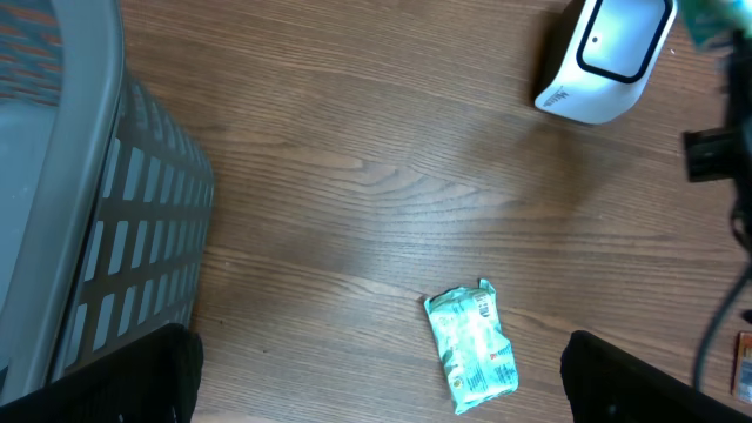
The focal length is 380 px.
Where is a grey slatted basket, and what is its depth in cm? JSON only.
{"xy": [68, 163], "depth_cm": 13.3}
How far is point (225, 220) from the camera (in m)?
0.393
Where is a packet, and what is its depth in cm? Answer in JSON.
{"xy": [474, 346], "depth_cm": 38.5}
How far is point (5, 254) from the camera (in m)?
0.357
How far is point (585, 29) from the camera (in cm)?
36.1
